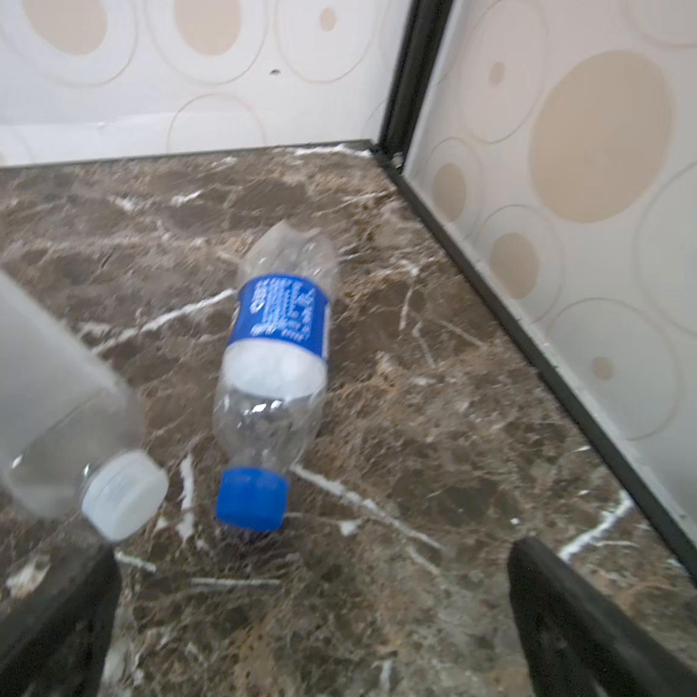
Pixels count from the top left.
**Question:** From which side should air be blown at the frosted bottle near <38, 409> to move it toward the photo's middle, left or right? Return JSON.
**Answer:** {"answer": "left"}

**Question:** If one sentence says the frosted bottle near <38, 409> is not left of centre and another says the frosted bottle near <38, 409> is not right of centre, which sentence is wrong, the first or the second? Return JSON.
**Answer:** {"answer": "the first"}

